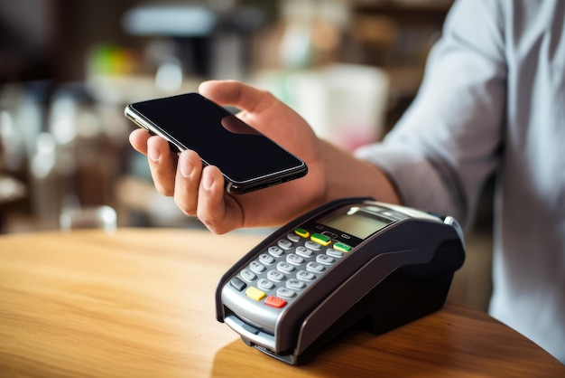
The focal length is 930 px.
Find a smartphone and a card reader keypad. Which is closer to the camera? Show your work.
Smartphone: at (218, 140), depth ≈ 64.9 cm
Card reader keypad: at (288, 268), depth ≈ 59.0 cm
Depths: 59.0 < 64.9
Answer: card reader keypad
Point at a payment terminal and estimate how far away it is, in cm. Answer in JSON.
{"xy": [340, 276], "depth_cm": 57.6}
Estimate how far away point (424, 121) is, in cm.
85.6
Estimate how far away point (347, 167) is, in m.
0.755
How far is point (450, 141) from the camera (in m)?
0.838
